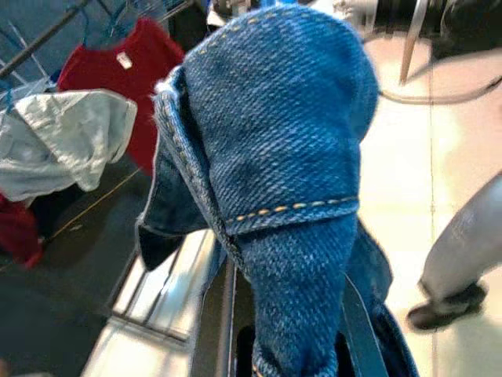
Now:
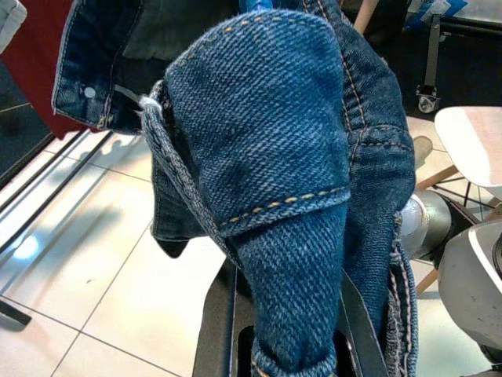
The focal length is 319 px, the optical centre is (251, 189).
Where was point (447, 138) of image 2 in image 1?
out of view
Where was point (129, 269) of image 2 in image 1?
hidden
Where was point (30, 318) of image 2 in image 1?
hidden
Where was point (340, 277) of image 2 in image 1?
on the gripper
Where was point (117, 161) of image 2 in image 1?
hidden
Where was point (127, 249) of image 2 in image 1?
hidden
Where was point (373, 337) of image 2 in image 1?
on the gripper
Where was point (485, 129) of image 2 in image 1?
out of view
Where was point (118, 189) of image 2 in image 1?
hidden
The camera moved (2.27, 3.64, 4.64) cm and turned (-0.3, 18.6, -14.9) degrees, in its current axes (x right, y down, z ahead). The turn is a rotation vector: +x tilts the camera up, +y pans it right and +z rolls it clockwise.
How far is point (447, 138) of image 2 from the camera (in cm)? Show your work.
Same point in image 1: out of view, so can't triangulate
Estimated depth ≈ 78.8 cm
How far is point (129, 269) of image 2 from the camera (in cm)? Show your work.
Same point in image 1: hidden, so can't triangulate
Estimated depth ≈ 93.8 cm
